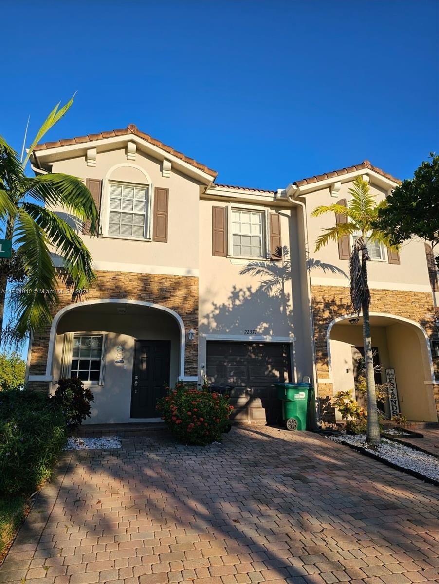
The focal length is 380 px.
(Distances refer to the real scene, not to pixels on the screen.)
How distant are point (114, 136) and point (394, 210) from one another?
775cm

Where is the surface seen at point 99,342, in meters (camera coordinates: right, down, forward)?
(-3.52, 1.49, 11.16)

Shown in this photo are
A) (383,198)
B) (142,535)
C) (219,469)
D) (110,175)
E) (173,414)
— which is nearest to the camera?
(142,535)

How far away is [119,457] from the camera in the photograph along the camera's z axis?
283 inches

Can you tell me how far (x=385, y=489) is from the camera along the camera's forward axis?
596 cm

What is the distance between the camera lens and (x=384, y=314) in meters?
11.5

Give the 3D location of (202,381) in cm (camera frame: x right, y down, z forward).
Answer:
(-46, 245, 1043)

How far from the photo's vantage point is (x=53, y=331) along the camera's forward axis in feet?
30.2

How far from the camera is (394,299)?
11.7 m

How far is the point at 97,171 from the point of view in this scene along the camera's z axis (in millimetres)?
10547

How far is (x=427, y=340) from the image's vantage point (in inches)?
453

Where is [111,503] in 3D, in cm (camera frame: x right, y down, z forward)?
(-146, 285, 514)

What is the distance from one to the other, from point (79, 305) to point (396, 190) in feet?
24.5

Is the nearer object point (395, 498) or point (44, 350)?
point (395, 498)

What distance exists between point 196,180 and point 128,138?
2.20 metres

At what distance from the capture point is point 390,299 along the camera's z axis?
11656 mm

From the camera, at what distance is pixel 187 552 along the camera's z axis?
3953 millimetres

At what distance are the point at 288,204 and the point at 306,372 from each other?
17.0ft

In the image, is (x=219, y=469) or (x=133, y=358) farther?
(x=133, y=358)

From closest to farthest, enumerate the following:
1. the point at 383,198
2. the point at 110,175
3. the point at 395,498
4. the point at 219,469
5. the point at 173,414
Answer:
1. the point at 395,498
2. the point at 219,469
3. the point at 173,414
4. the point at 110,175
5. the point at 383,198

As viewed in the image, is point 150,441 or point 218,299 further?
point 218,299

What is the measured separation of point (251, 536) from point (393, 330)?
10.3 meters

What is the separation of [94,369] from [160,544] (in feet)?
24.6
